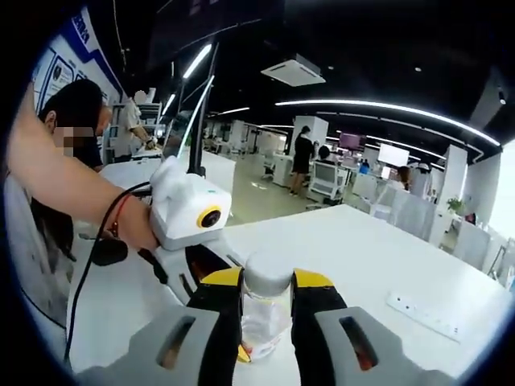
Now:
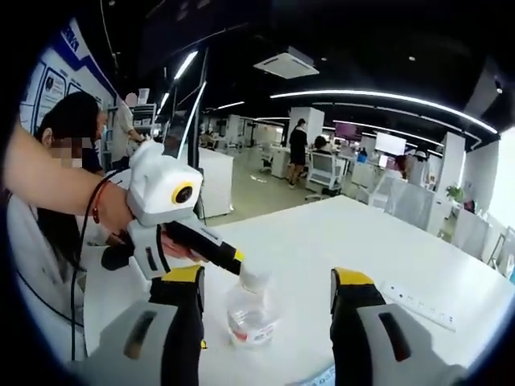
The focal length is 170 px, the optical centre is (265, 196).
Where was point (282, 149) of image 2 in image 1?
[285, 158]
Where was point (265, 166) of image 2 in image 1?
[266, 173]
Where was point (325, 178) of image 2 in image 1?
[327, 187]
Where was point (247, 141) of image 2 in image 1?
[250, 147]
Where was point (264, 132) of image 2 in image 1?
[267, 139]
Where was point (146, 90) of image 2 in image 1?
[153, 89]
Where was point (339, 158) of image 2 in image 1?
[341, 169]
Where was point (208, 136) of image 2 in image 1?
[211, 140]
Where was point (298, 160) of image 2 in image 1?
[300, 169]
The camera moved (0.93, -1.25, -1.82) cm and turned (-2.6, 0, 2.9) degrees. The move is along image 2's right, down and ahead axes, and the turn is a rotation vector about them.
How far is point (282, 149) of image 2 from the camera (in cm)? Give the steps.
In image 1: (285, 158)
Lens distortion: small
Without the rotation = (285, 158) rotated by (2.6, 0, -2.9) degrees = (283, 149)
Shift in x = 283 - 282 = 1 px, too small to triangulate
Depth ≈ 409.8 cm
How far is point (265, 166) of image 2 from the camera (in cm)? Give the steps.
In image 1: (266, 173)
Lens distortion: small
Without the rotation = (266, 173) rotated by (2.6, 0, -2.9) degrees = (265, 165)
Shift in y = 165 - 166 = -1 px, too small to triangulate
Depth ≈ 480.4 cm
